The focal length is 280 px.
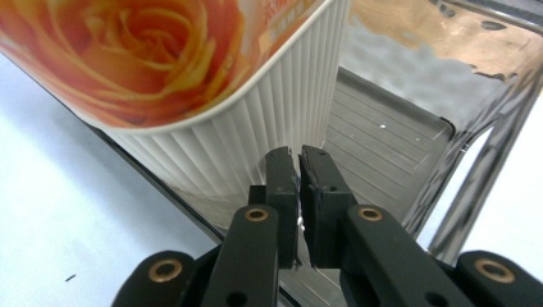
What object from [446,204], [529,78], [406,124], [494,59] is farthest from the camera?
[406,124]

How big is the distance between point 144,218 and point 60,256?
5.3 cm

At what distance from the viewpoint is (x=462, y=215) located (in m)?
0.091

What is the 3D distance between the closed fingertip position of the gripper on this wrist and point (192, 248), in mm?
90

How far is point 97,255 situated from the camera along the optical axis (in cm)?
16.6

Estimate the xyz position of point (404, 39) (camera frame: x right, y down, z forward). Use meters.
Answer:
(0.079, -0.068, 0.164)

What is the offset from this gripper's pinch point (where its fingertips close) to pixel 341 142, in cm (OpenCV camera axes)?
(3.8, -1.4, 7.3)

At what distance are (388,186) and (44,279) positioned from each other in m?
0.212

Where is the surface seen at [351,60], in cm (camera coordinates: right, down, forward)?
(5.9, -6.8, 20.3)

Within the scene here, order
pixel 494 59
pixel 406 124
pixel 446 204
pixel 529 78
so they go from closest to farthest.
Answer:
pixel 529 78
pixel 494 59
pixel 446 204
pixel 406 124

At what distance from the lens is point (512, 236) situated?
154 millimetres

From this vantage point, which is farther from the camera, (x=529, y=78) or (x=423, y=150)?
(x=423, y=150)

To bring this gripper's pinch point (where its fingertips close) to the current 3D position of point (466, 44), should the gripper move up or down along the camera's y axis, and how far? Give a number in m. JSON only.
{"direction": "up", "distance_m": 0.064}

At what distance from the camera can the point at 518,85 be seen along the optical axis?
124 millimetres

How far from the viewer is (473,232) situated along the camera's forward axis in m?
0.156

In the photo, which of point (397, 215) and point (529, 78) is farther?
point (397, 215)

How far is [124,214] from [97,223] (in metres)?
0.018

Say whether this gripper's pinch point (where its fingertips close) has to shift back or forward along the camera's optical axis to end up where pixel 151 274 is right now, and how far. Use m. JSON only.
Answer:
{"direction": "back", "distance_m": 0.058}

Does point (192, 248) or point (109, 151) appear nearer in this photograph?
point (192, 248)

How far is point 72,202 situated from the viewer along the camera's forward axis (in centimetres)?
18.2

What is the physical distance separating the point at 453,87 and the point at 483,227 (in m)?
0.083

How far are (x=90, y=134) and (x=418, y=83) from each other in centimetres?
23.3

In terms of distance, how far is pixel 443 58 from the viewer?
6.22 inches

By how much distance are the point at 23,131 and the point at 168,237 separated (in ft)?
0.495

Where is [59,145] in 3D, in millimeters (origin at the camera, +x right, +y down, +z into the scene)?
(-156, -6, 203)

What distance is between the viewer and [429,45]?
0.157 m

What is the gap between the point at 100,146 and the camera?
0.656 feet
